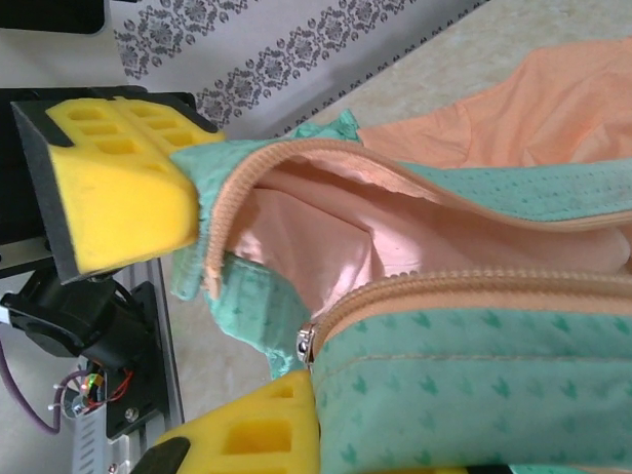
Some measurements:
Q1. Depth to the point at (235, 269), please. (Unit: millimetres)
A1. 105 mm

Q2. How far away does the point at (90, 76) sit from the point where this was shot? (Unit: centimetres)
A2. 15.3 cm

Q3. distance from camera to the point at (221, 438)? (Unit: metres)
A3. 0.064 m

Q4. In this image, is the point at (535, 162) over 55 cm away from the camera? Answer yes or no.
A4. no

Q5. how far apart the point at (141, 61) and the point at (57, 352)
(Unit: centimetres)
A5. 42.6 cm

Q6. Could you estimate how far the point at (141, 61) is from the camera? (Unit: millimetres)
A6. 592 mm

